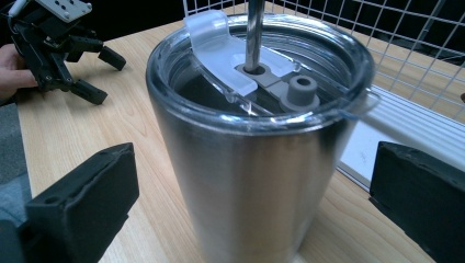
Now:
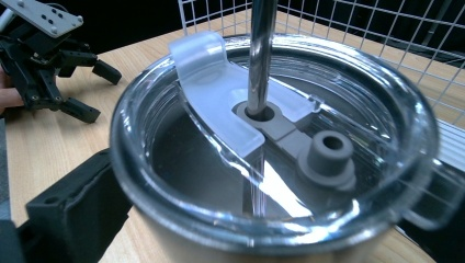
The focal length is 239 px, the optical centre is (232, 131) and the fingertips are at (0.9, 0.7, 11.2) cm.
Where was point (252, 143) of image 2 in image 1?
[248, 87]
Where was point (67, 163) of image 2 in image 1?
[78, 139]
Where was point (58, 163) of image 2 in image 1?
[70, 139]
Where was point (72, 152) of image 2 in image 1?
[82, 130]
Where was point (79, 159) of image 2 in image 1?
[89, 136]
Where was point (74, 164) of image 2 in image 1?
[84, 140]
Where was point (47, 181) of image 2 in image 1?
[61, 154]
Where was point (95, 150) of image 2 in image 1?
[104, 129]
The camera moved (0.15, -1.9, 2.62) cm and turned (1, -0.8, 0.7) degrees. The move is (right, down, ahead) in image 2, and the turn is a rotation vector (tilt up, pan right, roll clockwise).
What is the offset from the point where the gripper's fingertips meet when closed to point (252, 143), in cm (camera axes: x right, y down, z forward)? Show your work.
In image 1: (248, 87)
Lens distortion: small
Corrected for the turn = (248, 87) rotated by (-1, 0.8, -0.7) degrees = (251, 91)
Parallax in y = 91 - 143 = -52 px
Pixels from centre = 91 - 131 = -40 px
Depth = (focal length * move down - pixels from centre * move ahead) / parallax = (239 * (-1.9) - (-40) * 2.62) / (-52) = (-454.1 - (-104.8)) / (-52) = -349.3 / (-52) = 6.7 cm
Right of the camera = (x - centre x) * depth / focal length = (252 - 232) * 6.7 / 239 = 0.6 cm
Down from the camera = (y - centre y) * depth / focal length = (143 - 131) * 6.7 / 239 = 0.3 cm
From the fingertips = (right, down, depth) - fingertips = (0.6, 0.3, 6.7) - (0.9, 0.7, 11.2) = (-0.3, -0.4, -4.5) cm
Between the fingers? maybe
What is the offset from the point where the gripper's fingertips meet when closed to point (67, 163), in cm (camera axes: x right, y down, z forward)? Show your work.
In image 1: (78, 139)
Lens distortion: small
Corrected for the turn = (78, 139) rotated by (-1, 0.8, -0.7) degrees = (83, 145)
Parallax in y = 145 - 163 = -18 px
Pixels from centre = 145 - 131 = 14 px
Depth = (focal length * move down - pixels from centre * move ahead) / parallax = (239 * (-1.9) - 14 * 2.62) / (-18) = (-454.1 - 36.68) / (-18) = -490.78 / (-18) = 27.3 cm
Right of the camera ~ -19.0 cm
Down from the camera ~ 3.8 cm
From the fingertips = (right, down, depth) - fingertips = (-19.0, 3.8, 27.3) - (0.9, 0.7, 11.2) = (-19.9, 3.1, 16.1) cm
Between the fingers? no
